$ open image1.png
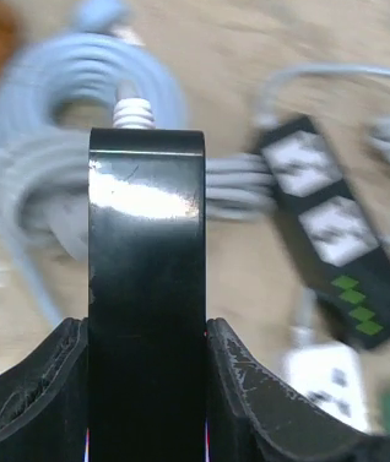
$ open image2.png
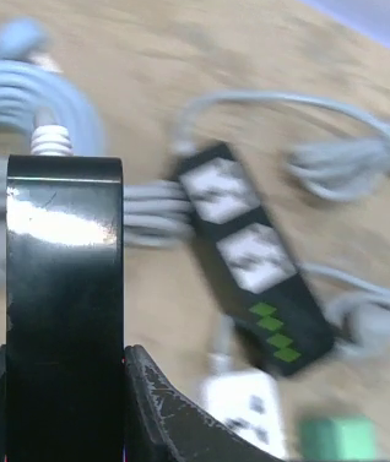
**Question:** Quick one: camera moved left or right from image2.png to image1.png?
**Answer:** left

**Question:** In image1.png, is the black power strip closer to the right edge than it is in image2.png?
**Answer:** yes

